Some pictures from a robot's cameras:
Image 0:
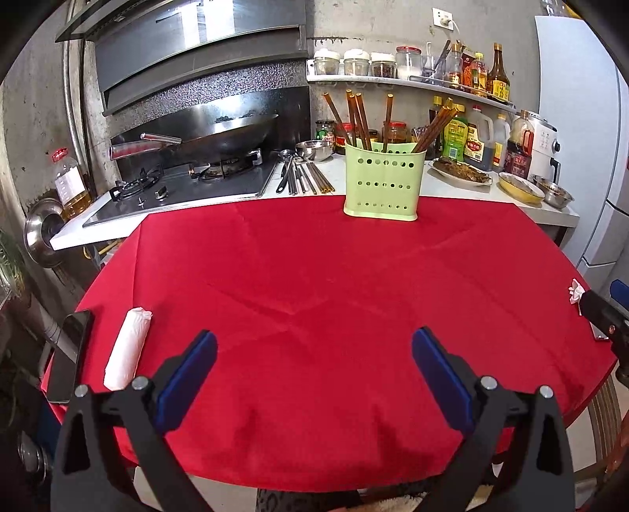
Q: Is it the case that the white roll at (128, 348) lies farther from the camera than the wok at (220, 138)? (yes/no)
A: No.
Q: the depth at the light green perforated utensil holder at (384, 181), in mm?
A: About 389mm.
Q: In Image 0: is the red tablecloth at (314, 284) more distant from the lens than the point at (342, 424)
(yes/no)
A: Yes.
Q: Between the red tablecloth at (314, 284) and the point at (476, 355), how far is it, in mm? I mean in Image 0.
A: About 220mm.
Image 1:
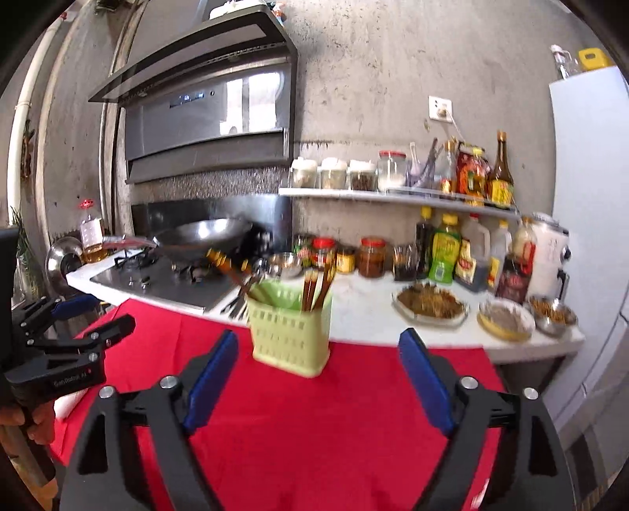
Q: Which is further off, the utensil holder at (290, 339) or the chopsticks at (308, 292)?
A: The utensil holder.
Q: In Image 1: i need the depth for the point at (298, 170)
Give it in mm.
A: About 716mm.
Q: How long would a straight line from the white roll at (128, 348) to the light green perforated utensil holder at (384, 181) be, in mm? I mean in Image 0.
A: About 451mm.
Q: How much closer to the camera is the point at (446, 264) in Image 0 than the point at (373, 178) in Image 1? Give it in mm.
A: 369mm.
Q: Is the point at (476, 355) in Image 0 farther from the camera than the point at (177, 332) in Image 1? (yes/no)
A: No.
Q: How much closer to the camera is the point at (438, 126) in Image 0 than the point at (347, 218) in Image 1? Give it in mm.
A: 567mm.
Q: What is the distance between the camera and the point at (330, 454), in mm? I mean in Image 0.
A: About 158mm.
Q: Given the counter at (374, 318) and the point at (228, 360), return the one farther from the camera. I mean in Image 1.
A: The counter at (374, 318).
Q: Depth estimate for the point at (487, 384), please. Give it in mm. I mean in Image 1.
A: About 341mm.
